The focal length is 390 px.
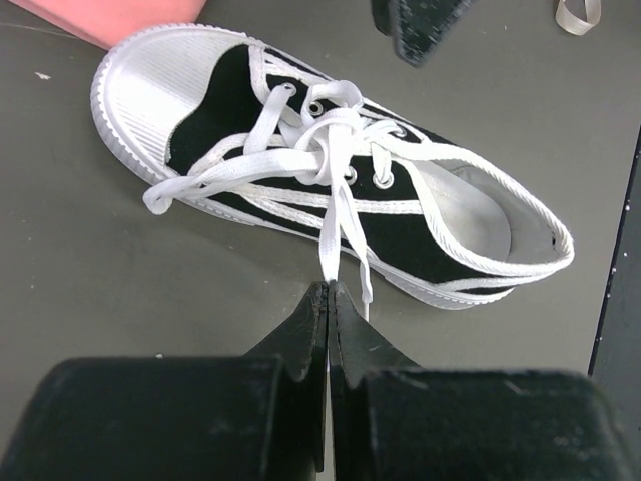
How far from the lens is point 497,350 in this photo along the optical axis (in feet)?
0.885

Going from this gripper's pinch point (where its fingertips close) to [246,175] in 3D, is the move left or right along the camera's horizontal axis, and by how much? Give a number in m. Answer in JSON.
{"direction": "left", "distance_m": 0.034}

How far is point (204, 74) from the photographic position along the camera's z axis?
0.610 ft

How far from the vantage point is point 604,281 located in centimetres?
30.6

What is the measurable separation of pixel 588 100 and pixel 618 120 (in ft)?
0.116

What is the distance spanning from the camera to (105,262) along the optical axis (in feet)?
0.657

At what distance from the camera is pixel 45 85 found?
0.198 meters

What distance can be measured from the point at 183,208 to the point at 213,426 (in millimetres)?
198

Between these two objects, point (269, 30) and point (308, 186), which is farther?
point (269, 30)

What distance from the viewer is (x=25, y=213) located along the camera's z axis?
19.1 cm

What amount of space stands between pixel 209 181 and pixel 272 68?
0.068 m

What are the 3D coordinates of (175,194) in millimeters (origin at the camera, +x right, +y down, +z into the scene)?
(-68, -21, 177)

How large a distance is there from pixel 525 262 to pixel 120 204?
21.7 centimetres

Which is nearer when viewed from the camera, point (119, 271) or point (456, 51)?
point (119, 271)

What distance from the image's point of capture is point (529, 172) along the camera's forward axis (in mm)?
291

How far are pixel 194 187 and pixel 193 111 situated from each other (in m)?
0.038

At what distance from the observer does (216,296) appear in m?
0.216

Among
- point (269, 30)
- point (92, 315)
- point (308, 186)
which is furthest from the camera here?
point (269, 30)

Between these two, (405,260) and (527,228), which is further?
(527,228)

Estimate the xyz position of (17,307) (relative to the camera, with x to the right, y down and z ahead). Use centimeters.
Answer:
(-14.9, 3.2, 18.7)

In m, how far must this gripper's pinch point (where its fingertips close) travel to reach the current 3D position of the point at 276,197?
0.052

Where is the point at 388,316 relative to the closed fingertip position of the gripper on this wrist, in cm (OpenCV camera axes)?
(3.8, 2.8, 9.7)

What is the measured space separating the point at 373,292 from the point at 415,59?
5.60 inches

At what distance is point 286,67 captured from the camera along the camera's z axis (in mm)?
194

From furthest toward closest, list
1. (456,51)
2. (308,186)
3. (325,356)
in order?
(456,51), (308,186), (325,356)

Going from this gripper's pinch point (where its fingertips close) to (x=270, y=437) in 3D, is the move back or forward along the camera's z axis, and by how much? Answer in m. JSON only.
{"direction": "back", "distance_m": 0.114}

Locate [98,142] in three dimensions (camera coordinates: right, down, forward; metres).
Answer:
(-0.119, -0.052, 0.203)
